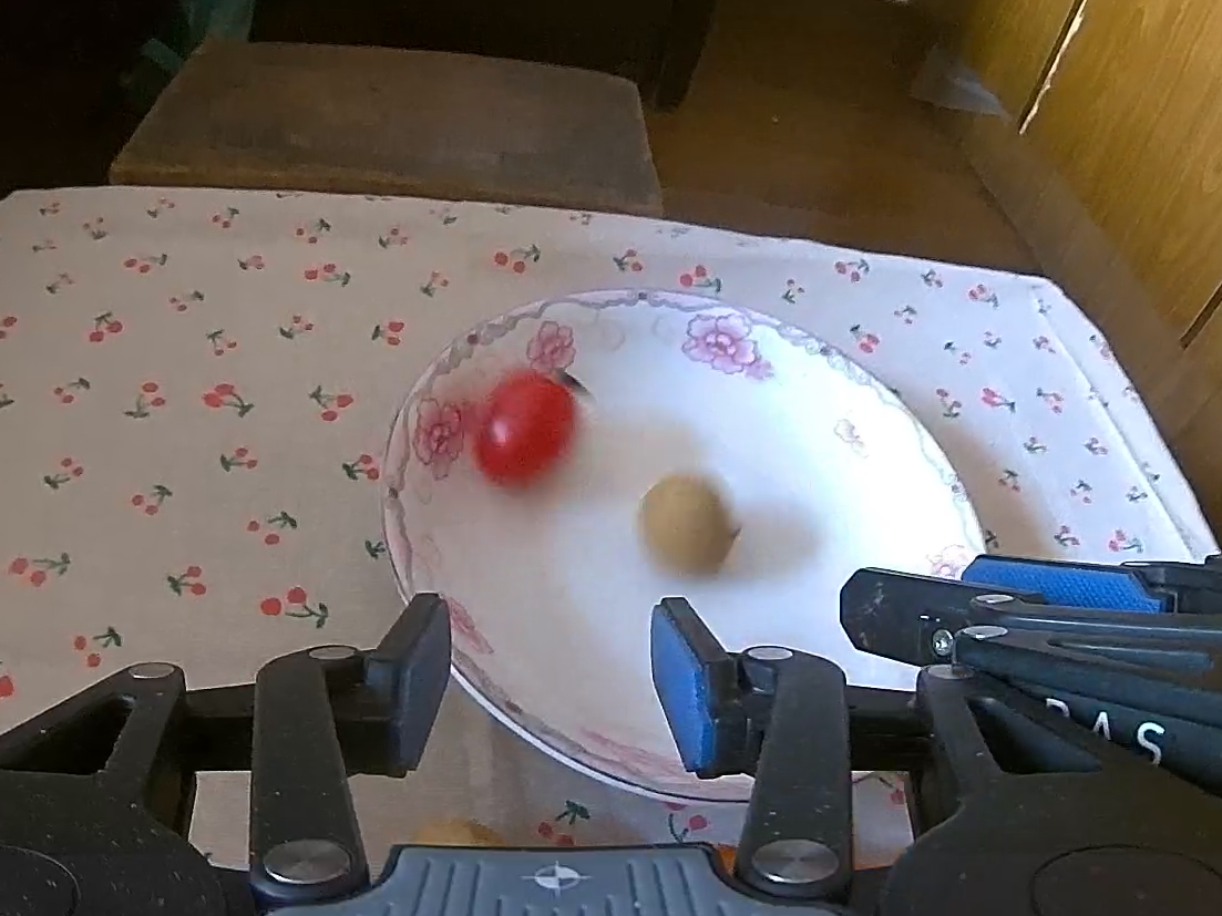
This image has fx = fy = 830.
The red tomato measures 2.9 cm across.
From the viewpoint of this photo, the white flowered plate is 27.9 cm away.
